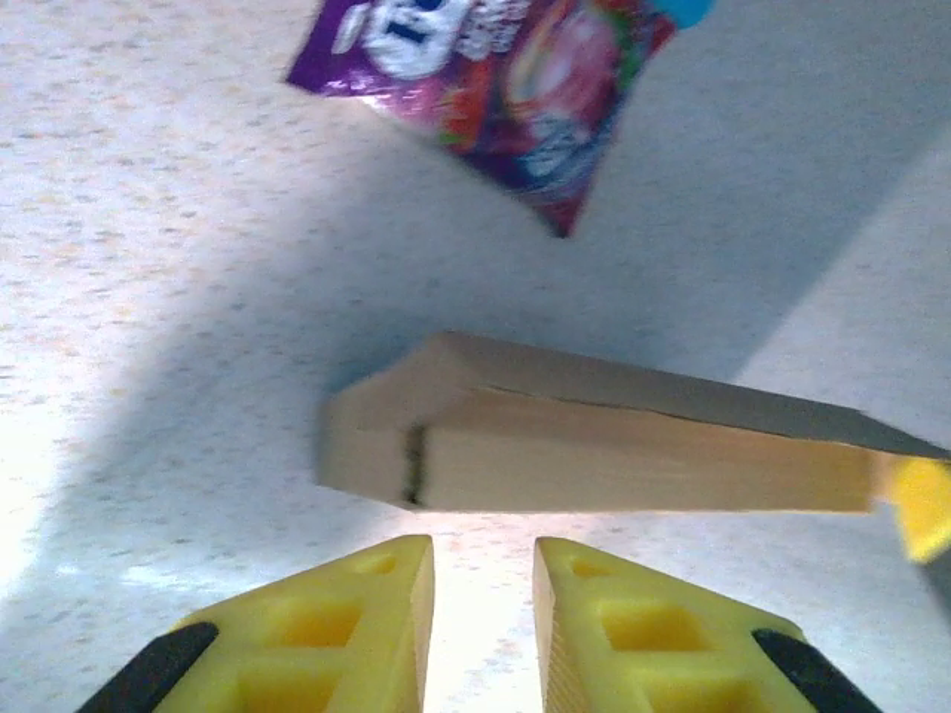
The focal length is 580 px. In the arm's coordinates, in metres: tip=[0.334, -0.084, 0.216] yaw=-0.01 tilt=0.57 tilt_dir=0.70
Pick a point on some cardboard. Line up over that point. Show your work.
Cardboard: pixel (483, 424)
Where the gripper would land: (300, 382)
Error right in the picture ≈ 0.028 m
Error up in the picture ≈ 0.008 m, after correcting for the viewing angle (in raw pixels, the point is below the landing spot)
Picture right, in the arm's axes = (cos(yaw), sin(yaw)) = (cos(-0.01), sin(-0.01)) = (1.000, -0.010)
Picture up, in the arm's axes = (-sin(yaw), cos(yaw)) = (0.010, 1.000)
Move = error right × picture right + error up × picture up = 0.028 × (1.000, -0.010) + 0.008 × (0.010, 1.000) = (0.028, 0.008) m
Goal = tip + move = (0.334, -0.084) + (0.028, 0.008) = (0.362, -0.076) m
Distance to move = √(0.028² + 0.008²) = 0.029 m
Lined up to begin with (within 0.02 m)? 0.029 ≥ 0.02, so no
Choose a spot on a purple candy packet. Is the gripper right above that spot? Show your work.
Purple candy packet: pixel (520, 85)
Where the gripper would land: (300, 382)
Error right in the picture ≈ 0.095 m
Error up in the picture ≈ 0.137 m
Picture right, in the arm's axes = (cos(yaw), sin(yaw)) = (cos(-0.01), sin(-0.01)) = (1.000, -0.010)
Picture up, in the arm's axes = (-sin(yaw), cos(yaw)) = (0.010, 1.000)
Move = error right × picture right + error up × picture up = 0.095 × (1.000, -0.010) + 0.137 × (0.010, 1.000) = (0.096, 0.136) m
Goal = tip + move = (0.334, -0.084) + (0.096, 0.136) = (0.430, 0.052) m
Distance to move = √(0.096² + 0.136²) = 0.166 m
Lined up (within 0.02 m)? 0.166 ≥ 0.02, so no
